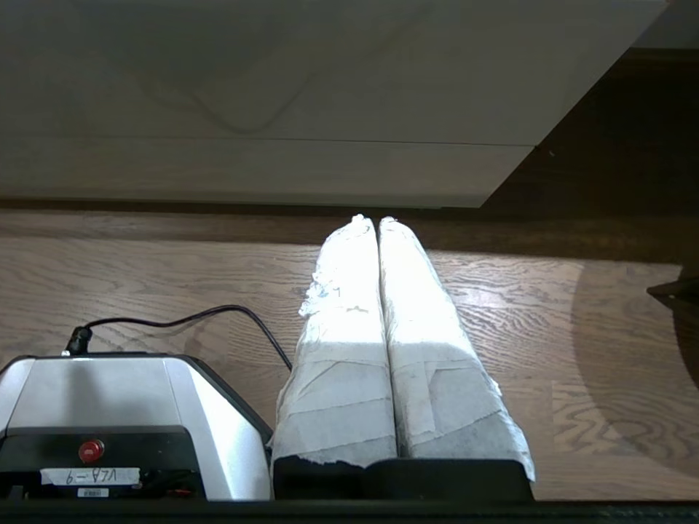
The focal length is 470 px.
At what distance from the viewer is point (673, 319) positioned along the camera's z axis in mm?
876

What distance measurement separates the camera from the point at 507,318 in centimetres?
87.4

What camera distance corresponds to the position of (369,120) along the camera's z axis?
21.25 inches

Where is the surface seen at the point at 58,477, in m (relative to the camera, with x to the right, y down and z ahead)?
(-0.387, 0.287, 0.603)

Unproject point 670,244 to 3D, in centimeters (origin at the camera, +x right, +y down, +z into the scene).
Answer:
(61.3, -3.4, 90.4)

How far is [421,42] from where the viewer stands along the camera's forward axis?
407mm

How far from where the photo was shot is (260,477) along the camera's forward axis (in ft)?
1.969

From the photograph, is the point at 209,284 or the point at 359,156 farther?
the point at 209,284

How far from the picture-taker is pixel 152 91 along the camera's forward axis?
485 millimetres

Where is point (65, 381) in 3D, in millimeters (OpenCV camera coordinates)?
(-386, 163, 618)

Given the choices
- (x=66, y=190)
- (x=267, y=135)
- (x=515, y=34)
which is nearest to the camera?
(x=515, y=34)

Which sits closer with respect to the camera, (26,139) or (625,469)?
(26,139)

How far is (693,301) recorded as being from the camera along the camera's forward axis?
87.3 cm

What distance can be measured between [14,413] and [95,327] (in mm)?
278

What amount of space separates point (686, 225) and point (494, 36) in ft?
2.444

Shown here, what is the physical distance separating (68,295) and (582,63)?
0.917 metres

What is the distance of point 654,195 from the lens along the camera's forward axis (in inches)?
36.42

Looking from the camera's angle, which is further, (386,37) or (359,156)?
(359,156)

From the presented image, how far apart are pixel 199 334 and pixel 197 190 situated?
278mm

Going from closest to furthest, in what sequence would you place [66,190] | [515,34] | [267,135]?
[515,34] → [267,135] → [66,190]

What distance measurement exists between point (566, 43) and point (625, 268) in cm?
62.4

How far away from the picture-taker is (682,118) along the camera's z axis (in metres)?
0.960

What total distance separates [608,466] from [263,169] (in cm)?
77.3
